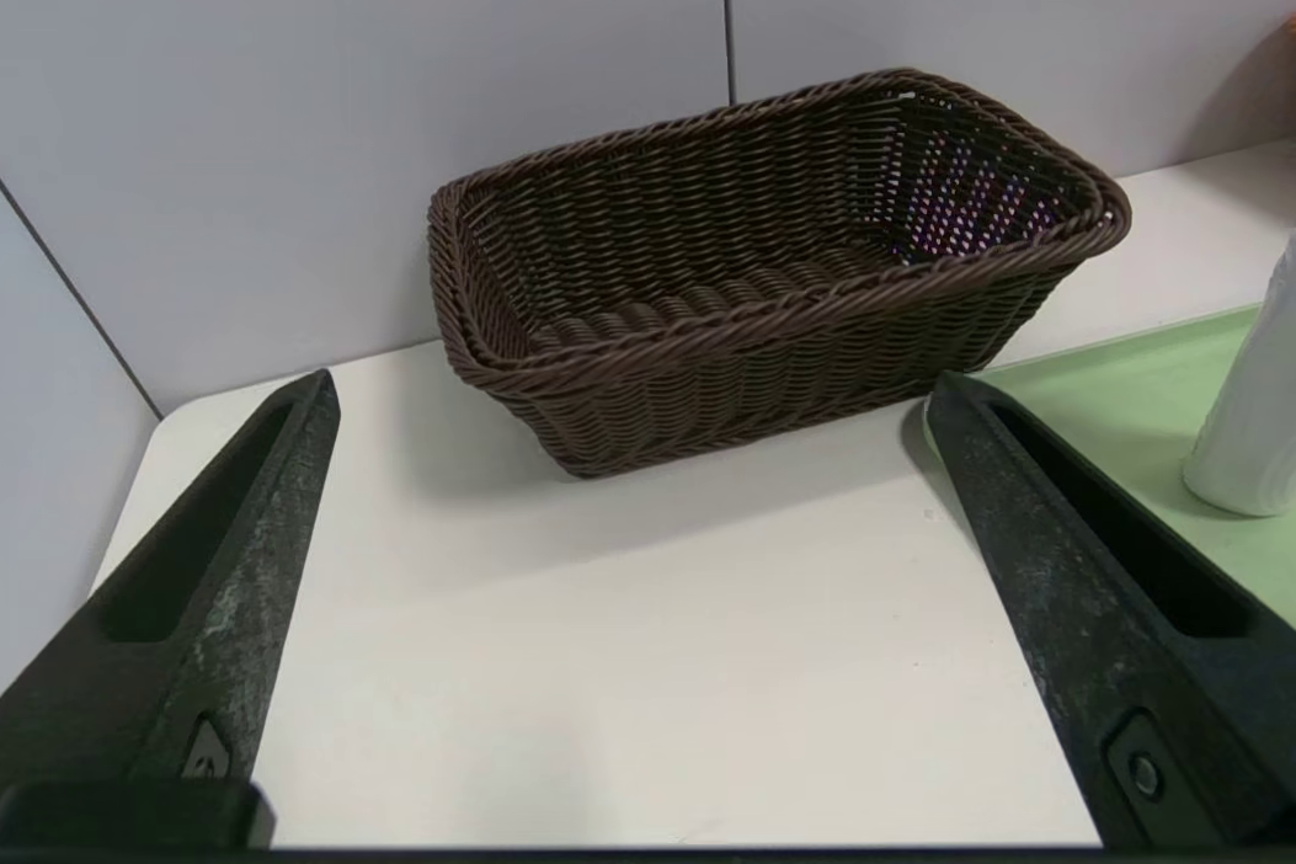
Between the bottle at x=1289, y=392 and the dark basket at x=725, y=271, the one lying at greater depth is the dark basket.
